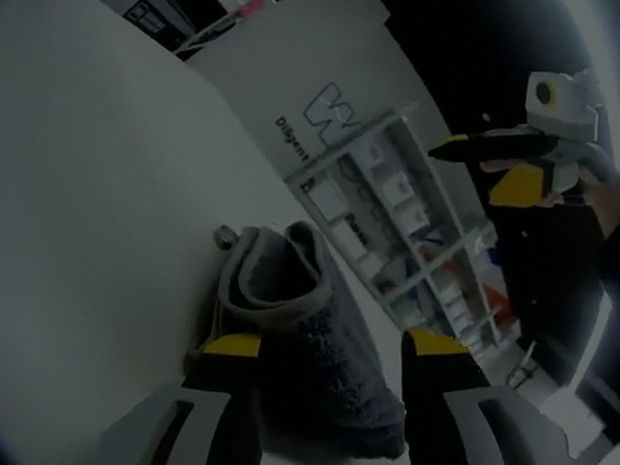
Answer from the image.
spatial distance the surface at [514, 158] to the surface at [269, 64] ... 2.6 m
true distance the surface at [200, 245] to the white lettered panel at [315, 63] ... 2.7 m
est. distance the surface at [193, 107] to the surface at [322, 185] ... 2.0 m
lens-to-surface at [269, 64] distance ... 2.2 m
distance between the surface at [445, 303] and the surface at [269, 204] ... 3.0 m
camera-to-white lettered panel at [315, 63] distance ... 2.2 m
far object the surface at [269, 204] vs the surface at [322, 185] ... the surface at [322, 185]
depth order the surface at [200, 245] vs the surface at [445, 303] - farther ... the surface at [445, 303]
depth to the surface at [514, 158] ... 0.2 m
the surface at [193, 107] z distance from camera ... 0.4 m
